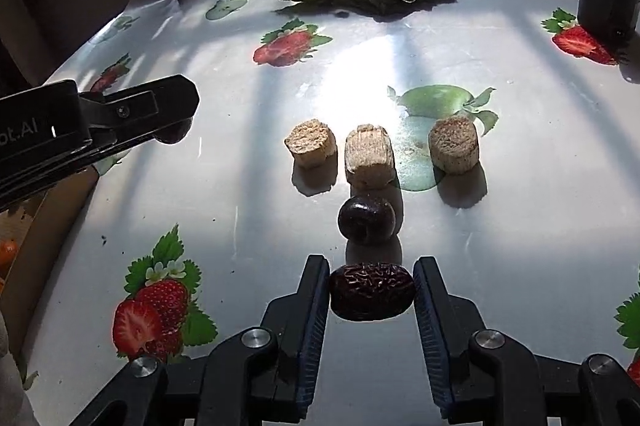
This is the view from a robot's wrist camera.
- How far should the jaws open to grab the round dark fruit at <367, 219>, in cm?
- Best guess: 2.7 centimetres.
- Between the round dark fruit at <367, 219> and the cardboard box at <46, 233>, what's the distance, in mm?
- Somewhere around 238 millimetres.
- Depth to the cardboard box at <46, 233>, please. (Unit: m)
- It's roughly 0.200 metres from the lens.
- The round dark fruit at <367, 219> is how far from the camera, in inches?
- I'd estimate 6.7 inches.
